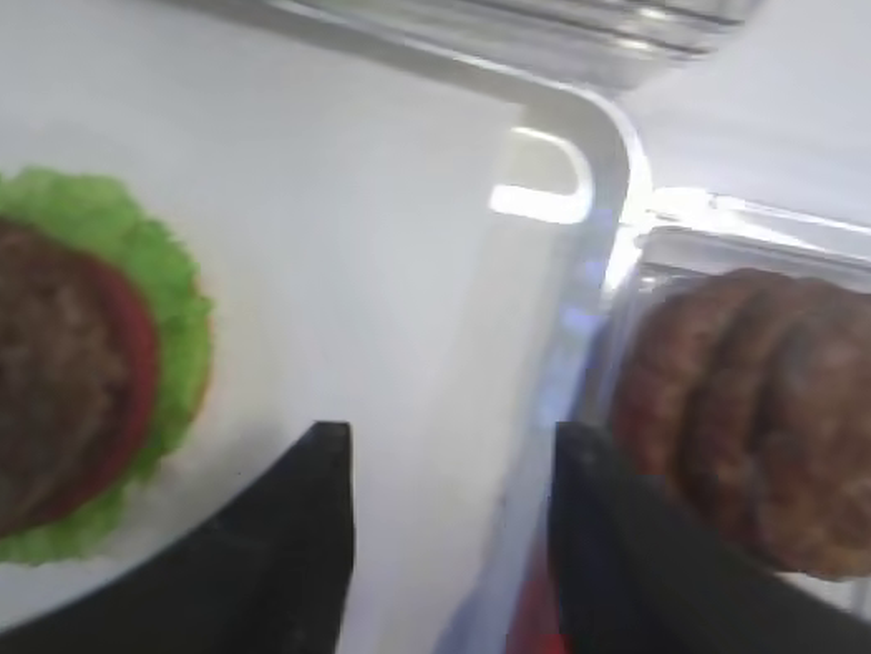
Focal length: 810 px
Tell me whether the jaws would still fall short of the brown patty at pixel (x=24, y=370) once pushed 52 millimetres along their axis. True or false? True
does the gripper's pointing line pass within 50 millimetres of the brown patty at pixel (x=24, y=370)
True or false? False
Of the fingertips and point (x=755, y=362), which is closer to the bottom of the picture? The fingertips
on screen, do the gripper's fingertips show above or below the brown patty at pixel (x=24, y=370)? Below
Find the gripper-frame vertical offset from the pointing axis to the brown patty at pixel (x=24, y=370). Down by 28 millimetres
